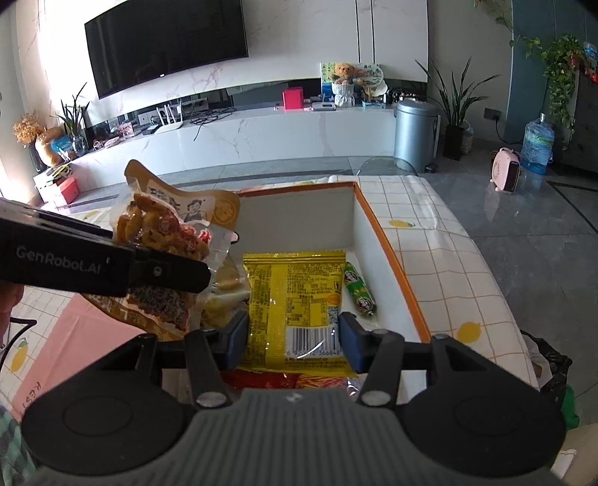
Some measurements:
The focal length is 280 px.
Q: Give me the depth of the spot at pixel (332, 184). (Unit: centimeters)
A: ~36.0 centimeters.
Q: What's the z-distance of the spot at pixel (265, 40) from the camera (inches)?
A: ~55.5 inches.
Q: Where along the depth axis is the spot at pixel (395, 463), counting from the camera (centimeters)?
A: ~3.6 centimeters.
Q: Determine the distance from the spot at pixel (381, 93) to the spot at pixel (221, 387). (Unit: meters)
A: ~1.899 meters.
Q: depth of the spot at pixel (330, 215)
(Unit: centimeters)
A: ~38.8 centimeters.
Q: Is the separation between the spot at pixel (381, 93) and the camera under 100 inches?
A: Yes.
